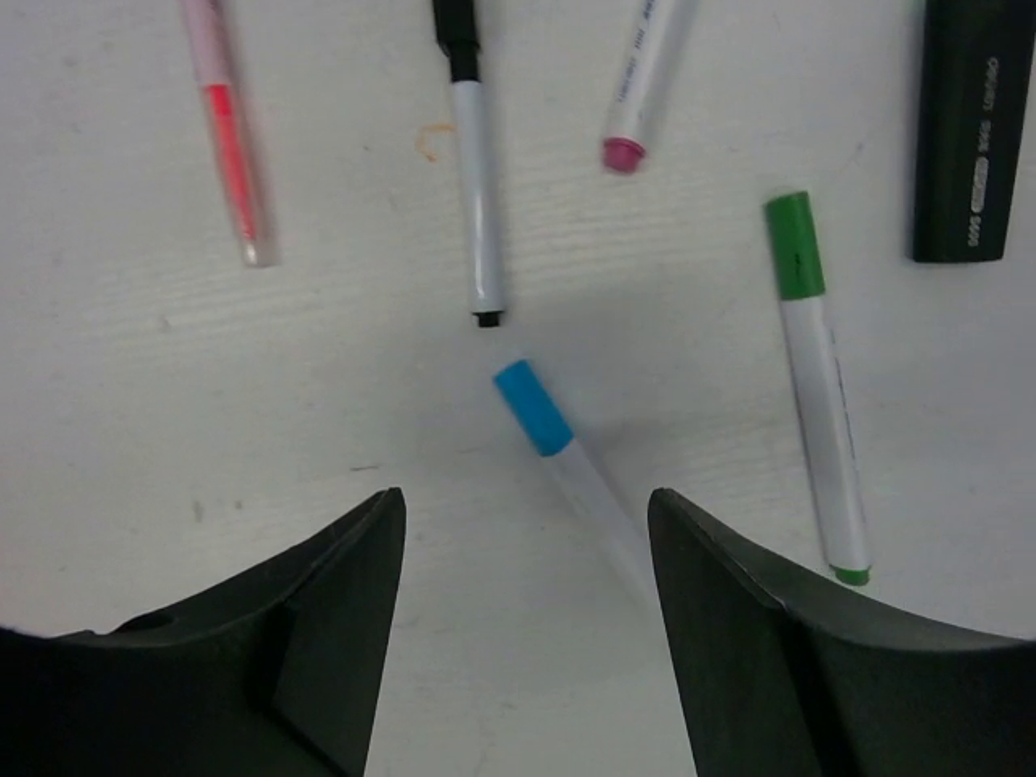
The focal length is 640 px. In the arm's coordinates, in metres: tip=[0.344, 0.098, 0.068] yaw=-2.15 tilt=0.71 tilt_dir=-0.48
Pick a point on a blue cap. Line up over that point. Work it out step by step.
Blue cap: pixel (534, 408)
Going straight down, the gripper lands at: (541, 429)
Offset right in the image ≈ -0.002 m
Offset up in the image ≈ 0.007 m
Image right, in the arm's axes = (cos(yaw), sin(yaw)) = (cos(-2.15), sin(-2.15)) = (-0.547, -0.837)
Image up, in the arm's axes = (-sin(yaw), cos(yaw)) = (0.837, -0.547)
Move = offset right × image right + offset up × image up = -0.002 × (-0.547, -0.837) + 0.007 × (0.837, -0.547) = (0.007, -0.002) m
Target = tip + move = (0.344, 0.098) + (0.007, -0.002) = (0.351, 0.096) m
Distance to move = √(0.007² + (-0.002)²) = 0.007 m
Lined up before the move (within 0.02 m)? 0.007 < 0.02, so yes
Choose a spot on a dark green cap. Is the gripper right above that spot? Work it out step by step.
Dark green cap: pixel (789, 214)
Going straight down, the gripper lands at: (541, 429)
Offset right in the image ≈ 0.072 m
Offset up in the image ≈ 0.065 m
Image right, in the arm's axes = (cos(yaw), sin(yaw)) = (cos(-2.15), sin(-2.15)) = (-0.547, -0.837)
Image up, in the arm's axes = (-sin(yaw), cos(yaw)) = (0.837, -0.547)
Move = offset right × image right + offset up × image up = 0.072 × (-0.547, -0.837) + 0.065 × (0.837, -0.547) = (0.015, -0.096) m
Target = tip + move = (0.344, 0.098) + (0.015, -0.096) = (0.359, 0.002) m
Distance to move = √(0.015² + (-0.096)²) = 0.097 m
Lined up (within 0.02 m)? 0.097 ≥ 0.02, so no
